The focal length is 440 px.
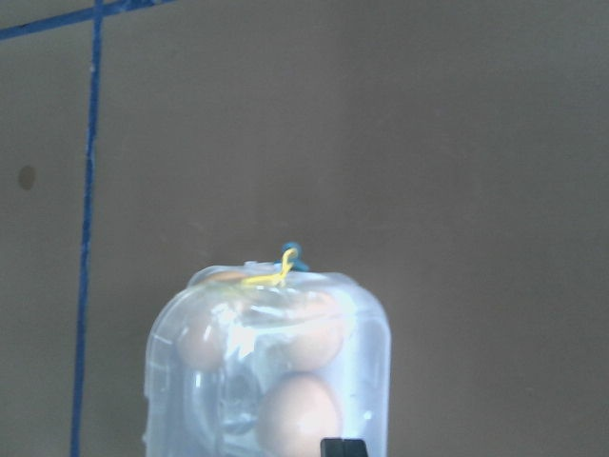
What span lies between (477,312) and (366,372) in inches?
2.62

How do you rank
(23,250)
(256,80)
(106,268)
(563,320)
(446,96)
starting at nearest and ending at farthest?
1. (563,320)
2. (446,96)
3. (256,80)
4. (106,268)
5. (23,250)

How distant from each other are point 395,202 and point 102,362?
25.2cm

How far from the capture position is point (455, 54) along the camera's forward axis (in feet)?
0.758

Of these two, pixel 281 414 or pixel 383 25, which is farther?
pixel 383 25

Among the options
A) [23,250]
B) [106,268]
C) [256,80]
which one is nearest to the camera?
[256,80]

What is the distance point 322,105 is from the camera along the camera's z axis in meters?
0.262

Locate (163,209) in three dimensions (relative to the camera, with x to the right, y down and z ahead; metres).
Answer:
(-0.101, -0.012, 0.312)

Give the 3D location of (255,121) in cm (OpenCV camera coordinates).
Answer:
(-3.2, -6.8, 28.1)

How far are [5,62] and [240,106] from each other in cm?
26.1

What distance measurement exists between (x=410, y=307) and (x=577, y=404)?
8.7 centimetres

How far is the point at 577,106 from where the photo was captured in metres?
0.207

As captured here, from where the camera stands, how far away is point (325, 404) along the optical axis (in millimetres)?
224

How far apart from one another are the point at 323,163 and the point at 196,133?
0.097 m

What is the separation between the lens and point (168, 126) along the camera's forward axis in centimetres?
31.1

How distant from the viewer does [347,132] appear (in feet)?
0.837

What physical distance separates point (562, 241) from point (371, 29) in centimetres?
15.2

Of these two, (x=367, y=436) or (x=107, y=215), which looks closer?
(x=367, y=436)

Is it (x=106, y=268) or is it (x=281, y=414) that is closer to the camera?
(x=281, y=414)

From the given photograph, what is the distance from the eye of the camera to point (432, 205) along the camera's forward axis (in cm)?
23.4

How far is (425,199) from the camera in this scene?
235 mm

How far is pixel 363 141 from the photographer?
0.251 m

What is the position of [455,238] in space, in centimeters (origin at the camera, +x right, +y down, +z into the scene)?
(7.8, 0.6, 22.9)
